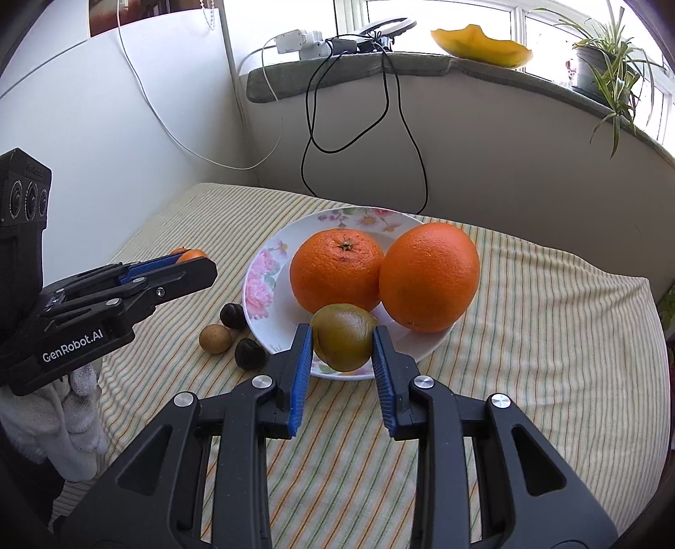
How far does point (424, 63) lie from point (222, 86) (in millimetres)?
416

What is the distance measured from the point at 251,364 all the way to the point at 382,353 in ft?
0.41

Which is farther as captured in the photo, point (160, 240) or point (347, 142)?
point (347, 142)

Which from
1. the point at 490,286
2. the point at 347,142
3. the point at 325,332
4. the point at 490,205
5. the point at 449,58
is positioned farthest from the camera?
the point at 347,142

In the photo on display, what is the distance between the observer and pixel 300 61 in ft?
1.22

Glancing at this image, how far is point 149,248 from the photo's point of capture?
31.7 centimetres

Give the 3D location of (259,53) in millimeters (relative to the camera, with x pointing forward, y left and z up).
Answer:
(436, 187, 499)

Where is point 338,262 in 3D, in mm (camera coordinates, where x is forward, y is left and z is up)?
(170, 1, 3)

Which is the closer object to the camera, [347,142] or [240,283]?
[240,283]

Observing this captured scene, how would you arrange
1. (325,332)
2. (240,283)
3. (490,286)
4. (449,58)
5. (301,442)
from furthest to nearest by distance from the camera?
1. (449,58)
2. (240,283)
3. (490,286)
4. (301,442)
5. (325,332)

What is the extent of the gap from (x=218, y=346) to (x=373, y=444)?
137 millimetres

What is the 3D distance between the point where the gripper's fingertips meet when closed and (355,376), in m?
0.03

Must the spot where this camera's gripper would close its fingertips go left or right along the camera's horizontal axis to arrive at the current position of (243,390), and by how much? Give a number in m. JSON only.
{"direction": "left", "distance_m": 0.029}

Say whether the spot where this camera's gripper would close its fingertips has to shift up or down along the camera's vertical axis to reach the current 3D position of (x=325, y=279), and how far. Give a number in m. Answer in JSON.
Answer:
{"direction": "up", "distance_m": 0.028}

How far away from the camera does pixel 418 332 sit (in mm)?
151

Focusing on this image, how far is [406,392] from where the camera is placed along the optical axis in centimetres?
6.9

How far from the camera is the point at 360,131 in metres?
0.42

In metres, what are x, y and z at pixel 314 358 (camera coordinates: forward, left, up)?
(0.160, 0.016, -0.059)

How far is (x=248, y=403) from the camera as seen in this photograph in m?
0.06

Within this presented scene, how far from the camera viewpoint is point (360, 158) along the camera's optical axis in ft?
1.53

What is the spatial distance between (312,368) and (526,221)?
46.0cm

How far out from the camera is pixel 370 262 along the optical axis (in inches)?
6.89

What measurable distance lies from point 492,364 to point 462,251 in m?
0.10

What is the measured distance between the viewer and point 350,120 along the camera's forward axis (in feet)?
1.36

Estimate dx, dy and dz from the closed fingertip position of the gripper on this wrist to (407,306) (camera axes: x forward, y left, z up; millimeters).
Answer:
(12, -37, 14)

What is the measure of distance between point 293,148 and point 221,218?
0.26 m

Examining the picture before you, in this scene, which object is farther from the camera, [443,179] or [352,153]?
[352,153]
